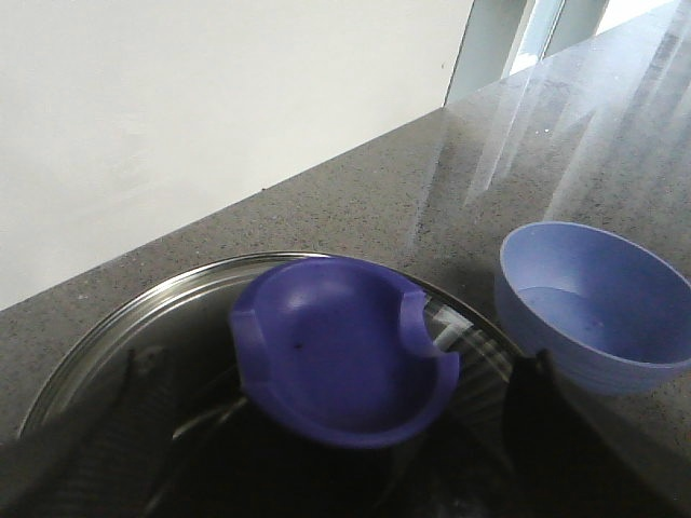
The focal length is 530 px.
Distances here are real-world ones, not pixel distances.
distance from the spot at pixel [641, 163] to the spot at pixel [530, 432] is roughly 722 millimetres
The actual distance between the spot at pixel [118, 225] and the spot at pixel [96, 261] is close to 33 millimetres.
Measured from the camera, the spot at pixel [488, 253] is 502 millimetres away.
